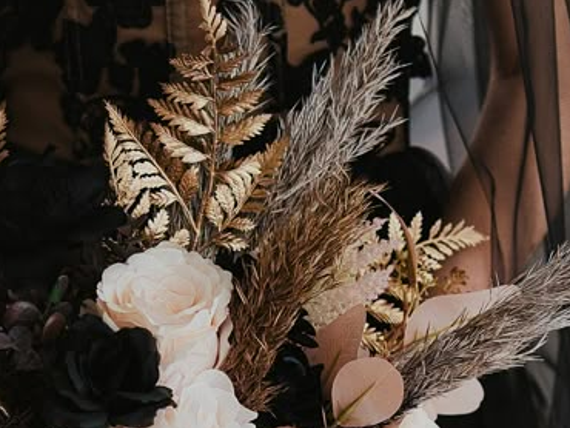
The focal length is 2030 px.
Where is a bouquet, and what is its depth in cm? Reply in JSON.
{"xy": [188, 351], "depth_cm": 104.3}
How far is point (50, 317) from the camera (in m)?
1.066
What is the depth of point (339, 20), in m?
1.406
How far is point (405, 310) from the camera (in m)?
1.152
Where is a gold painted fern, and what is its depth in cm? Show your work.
Location: (201, 147)
Edges: (177, 240), (224, 17)
Apparent span = sqrt((224 - 177)**2 + (240 - 17)**2) = 228 px
True span ~ 12.4 cm
Distance from the camera = focal length * true span / apparent span = 2030 * 12.4 / 228 = 110.4 cm
